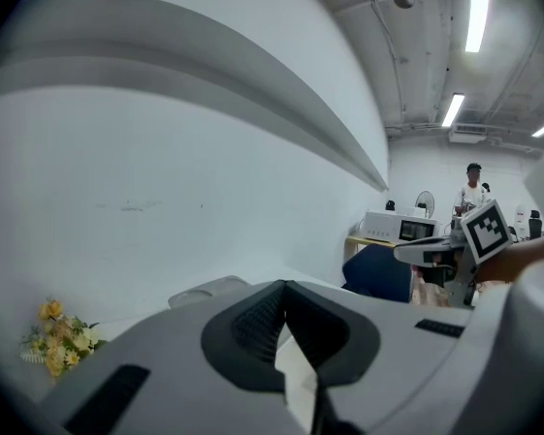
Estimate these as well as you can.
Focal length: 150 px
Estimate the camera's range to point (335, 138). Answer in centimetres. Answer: 81.0cm
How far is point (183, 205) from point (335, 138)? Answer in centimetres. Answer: 91.4cm
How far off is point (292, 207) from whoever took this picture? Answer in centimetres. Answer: 65.2cm
